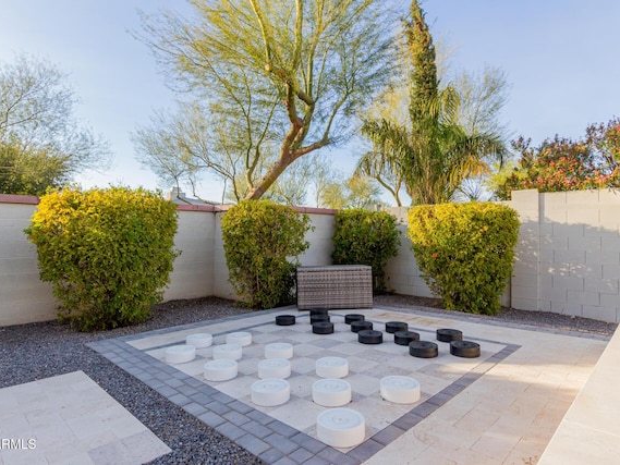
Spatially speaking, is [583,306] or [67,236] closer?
[67,236]

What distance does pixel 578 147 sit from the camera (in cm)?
744

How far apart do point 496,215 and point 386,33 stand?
19.9 feet

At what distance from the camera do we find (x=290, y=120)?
9.48 m

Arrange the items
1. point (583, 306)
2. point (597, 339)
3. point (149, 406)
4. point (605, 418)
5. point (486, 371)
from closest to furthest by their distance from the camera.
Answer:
point (605, 418) < point (149, 406) < point (486, 371) < point (597, 339) < point (583, 306)

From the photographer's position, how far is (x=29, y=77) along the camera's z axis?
10.8 metres

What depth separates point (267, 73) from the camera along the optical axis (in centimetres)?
859

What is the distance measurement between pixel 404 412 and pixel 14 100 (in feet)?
45.1

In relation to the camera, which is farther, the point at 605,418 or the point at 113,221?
the point at 113,221

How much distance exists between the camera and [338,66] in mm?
9327

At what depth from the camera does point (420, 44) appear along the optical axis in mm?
10025

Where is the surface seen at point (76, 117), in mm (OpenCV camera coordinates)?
(-7730, -3828, 11706)

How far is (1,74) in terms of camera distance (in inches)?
411

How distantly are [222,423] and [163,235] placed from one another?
10.7 ft

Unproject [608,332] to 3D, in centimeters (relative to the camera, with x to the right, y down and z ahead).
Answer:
(390, 131, 466)

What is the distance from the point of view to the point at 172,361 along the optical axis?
3.34m

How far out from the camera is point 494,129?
47.1 ft

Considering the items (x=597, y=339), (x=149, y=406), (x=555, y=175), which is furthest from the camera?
(x=555, y=175)

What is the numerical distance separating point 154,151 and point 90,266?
10687mm

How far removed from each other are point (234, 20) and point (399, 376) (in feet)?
26.3

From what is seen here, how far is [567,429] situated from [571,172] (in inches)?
274

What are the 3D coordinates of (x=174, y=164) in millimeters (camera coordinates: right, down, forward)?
(-5393, -2695, 14123)
